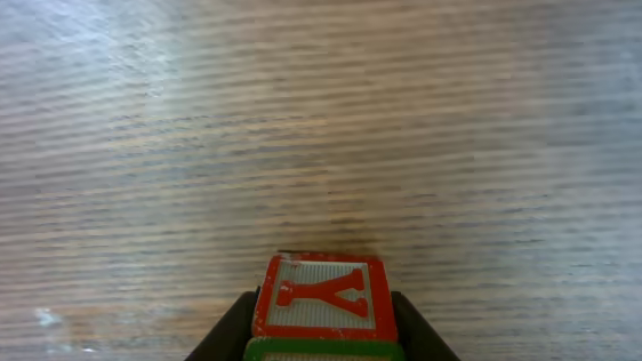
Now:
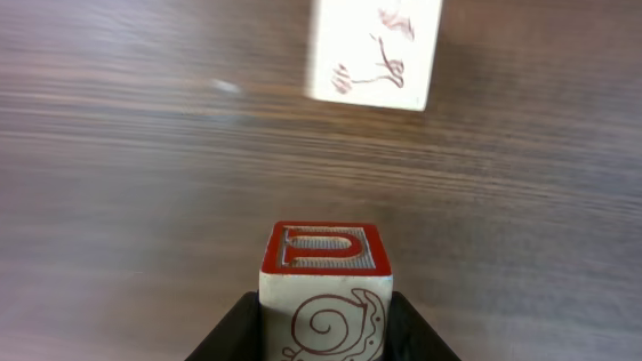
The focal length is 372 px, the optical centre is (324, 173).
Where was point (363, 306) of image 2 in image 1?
moved
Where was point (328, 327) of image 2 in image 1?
moved
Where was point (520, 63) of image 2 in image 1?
[434, 226]
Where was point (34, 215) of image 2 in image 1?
out of view
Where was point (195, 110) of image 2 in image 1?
[6, 340]
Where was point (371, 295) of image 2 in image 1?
moved
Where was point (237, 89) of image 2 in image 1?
[46, 312]
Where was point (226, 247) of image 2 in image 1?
out of view
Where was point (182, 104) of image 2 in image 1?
out of view
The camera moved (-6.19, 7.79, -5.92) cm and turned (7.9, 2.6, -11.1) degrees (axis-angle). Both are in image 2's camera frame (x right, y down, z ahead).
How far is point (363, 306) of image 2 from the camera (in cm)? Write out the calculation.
In image 1: it moved, so can't triangulate
Estimated depth ≈ 8.3 cm
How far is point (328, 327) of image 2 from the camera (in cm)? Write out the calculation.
In image 1: it moved, so can't triangulate
Estimated depth ≈ 8.4 cm
